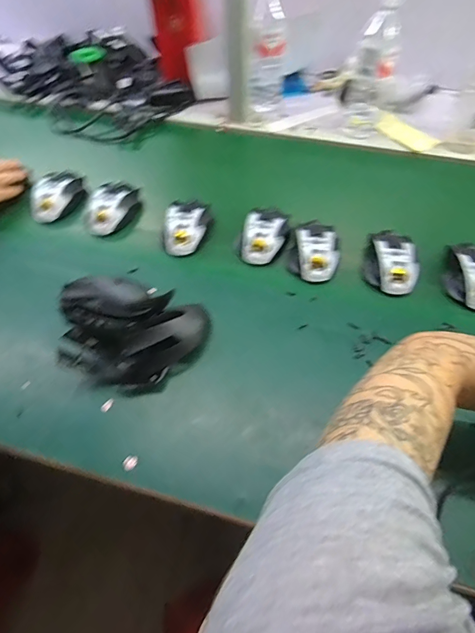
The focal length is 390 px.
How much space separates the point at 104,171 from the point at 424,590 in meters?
0.858

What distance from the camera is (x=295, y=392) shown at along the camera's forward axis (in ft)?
1.555

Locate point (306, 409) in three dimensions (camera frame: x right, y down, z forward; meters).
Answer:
(0.081, 0.109, 0.460)

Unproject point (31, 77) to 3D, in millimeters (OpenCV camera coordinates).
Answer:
(-477, -552, 912)

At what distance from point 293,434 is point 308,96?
79.0 cm

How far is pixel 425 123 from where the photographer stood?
85.1cm

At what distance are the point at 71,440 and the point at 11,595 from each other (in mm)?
756

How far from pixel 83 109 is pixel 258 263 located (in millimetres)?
593

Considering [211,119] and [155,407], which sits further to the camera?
[211,119]

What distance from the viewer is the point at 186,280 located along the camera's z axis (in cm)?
56.9

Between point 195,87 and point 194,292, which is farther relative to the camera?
point 195,87

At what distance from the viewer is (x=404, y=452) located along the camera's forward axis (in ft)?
0.684

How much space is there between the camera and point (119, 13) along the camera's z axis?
1.057 m

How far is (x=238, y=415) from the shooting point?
460 mm

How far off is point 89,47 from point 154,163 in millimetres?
320

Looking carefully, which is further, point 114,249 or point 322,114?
point 322,114

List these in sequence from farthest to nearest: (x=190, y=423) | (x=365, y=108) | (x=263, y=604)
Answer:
1. (x=365, y=108)
2. (x=190, y=423)
3. (x=263, y=604)

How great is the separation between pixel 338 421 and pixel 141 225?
1.651ft

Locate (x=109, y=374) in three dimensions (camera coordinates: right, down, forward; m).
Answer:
(-0.151, 0.068, 0.466)

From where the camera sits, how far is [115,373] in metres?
0.468

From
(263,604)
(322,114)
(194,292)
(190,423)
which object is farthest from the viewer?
(322,114)

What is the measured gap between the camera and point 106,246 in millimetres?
616

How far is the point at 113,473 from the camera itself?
0.415 m
